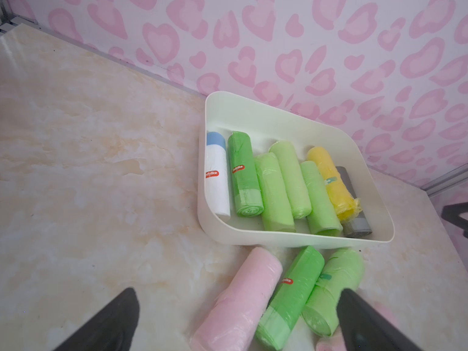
Q: Is the closest approach of the TCP's axis to the storage box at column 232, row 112 within 0.04 metres? Write 1 for yes and 0 for no.
A: 1
Q: Horizontal and vertical move so the jaws point at the pale pink roll at column 222, row 338 (meters)? Roughly is fine.
A: 0.02 metres to the left and 0.15 metres down.
Q: How far ahead of the fingertips, along the gripper's axis, is the yellow roll at column 346, row 205 (meters)? Roughly is fine.
A: 0.26 metres.
Q: How much lateral travel brings the tool tip in line with the yellow roll at column 346, row 205 (meters)? Roughly is fine.
A: 0.20 metres to the right.
Q: Tell me whether the pale green roll at column 283, row 149 is left or right of the end effector.
A: Right.
Q: Forward gap along the gripper's axis between gripper tips and the storage box (meters)? Roughly is fine.
A: 0.36 metres.
